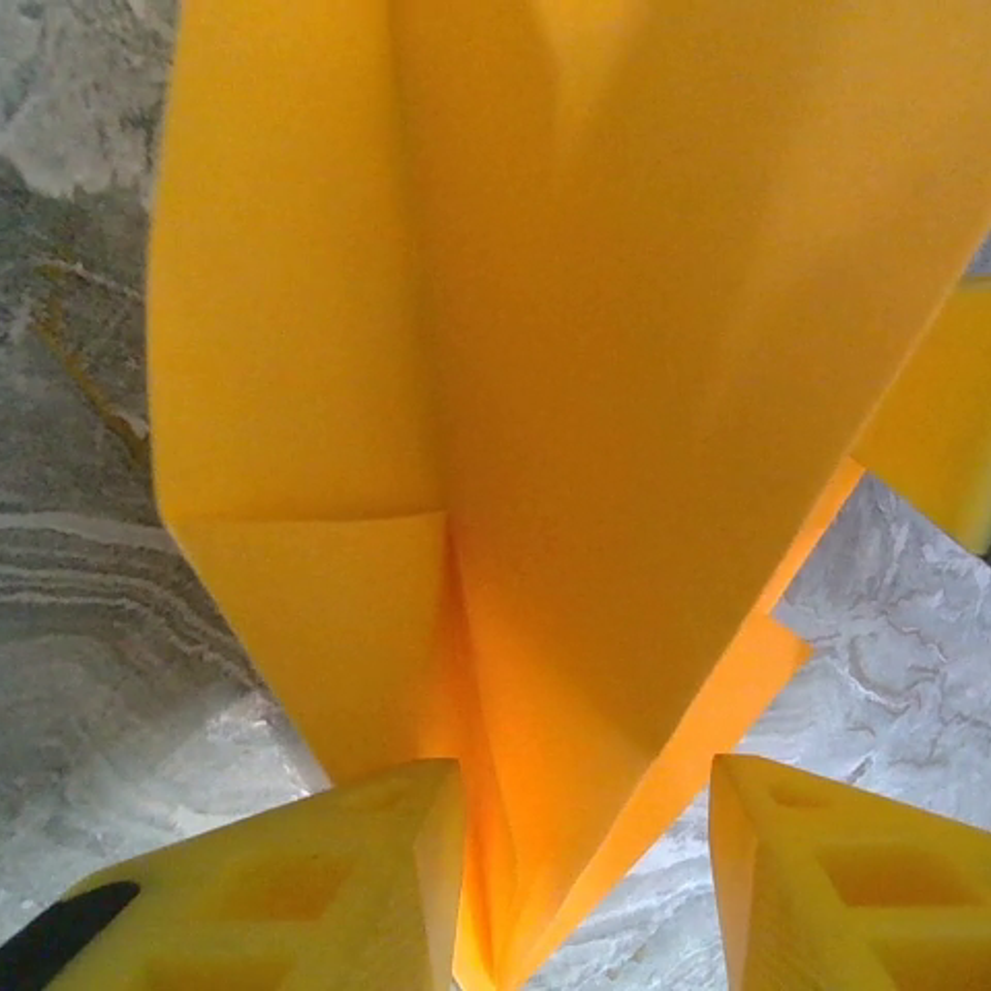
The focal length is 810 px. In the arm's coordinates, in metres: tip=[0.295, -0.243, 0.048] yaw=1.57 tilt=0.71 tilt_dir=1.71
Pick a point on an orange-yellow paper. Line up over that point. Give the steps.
Orange-yellow paper: at (541, 298)
Going straight down, the gripper lands at: (495, 730)
Offset right in the image ≈ 0.008 m
Offset up in the image ≈ 0.055 m
Image right, in the arm's axes = (cos(yaw), sin(yaw)) = (cos(1.57), sin(1.57)) = (0.001, 1.000)
Image up, in the arm's axes = (-sin(yaw), cos(yaw)) = (-1.000, 0.001)
Move = offset right · image right + offset up · image up = 0.008 · (0.001, 1.000) + 0.055 · (-1.000, 0.001) = (-0.055, 0.008) m
Target = tip + move = (0.295, -0.243) + (-0.055, 0.008) = (0.240, -0.235) m
Distance to move = √((-0.055)² + 0.008²) = 0.056 m
Lined up before moving (within 0.02 m)? 0.056 ≥ 0.02, so no
